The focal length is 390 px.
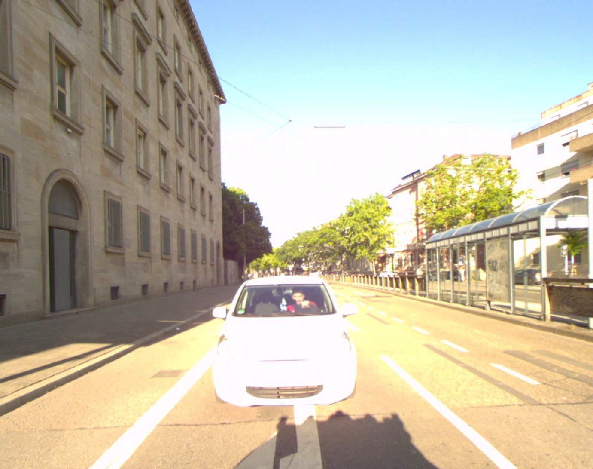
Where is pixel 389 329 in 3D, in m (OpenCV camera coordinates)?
(2.48, 2.59, 10.38)

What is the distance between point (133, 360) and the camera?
776 cm

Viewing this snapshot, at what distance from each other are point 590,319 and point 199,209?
27521 millimetres

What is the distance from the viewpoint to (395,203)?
2791 inches

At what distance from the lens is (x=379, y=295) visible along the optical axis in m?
22.4

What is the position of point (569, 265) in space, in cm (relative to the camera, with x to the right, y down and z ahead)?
(2558, 304, 3713)

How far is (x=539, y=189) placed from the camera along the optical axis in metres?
41.1

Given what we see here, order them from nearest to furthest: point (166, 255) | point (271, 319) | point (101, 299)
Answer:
point (271, 319) < point (101, 299) < point (166, 255)

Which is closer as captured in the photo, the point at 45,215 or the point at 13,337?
the point at 13,337

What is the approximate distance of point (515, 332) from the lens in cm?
924

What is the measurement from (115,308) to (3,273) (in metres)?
6.24

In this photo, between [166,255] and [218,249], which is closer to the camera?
[166,255]

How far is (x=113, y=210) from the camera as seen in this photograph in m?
16.4

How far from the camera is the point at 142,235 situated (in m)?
19.1

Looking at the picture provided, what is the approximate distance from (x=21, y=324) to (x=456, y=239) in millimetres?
14176

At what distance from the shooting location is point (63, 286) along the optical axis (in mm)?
12845

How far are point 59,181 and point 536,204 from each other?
43.1 m

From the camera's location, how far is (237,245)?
2025 inches

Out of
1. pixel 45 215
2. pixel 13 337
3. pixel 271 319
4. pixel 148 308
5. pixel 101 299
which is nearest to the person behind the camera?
pixel 271 319

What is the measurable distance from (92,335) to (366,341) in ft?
22.5

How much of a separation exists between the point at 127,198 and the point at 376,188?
56.3 metres

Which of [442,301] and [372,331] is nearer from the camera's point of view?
[372,331]

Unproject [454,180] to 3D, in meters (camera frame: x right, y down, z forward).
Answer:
(16.42, -5.44, 42.05)
